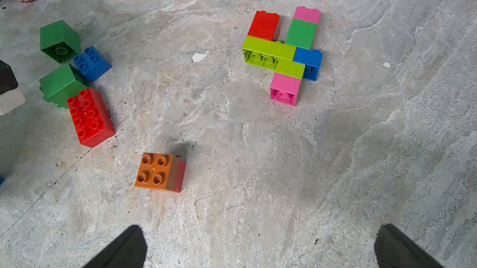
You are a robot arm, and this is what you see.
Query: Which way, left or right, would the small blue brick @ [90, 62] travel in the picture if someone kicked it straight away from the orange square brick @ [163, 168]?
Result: Left
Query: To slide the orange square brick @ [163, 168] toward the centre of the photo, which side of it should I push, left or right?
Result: Left
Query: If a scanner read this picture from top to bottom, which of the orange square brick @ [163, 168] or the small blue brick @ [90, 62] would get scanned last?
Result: The orange square brick
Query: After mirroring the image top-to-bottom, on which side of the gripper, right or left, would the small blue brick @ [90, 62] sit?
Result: Left
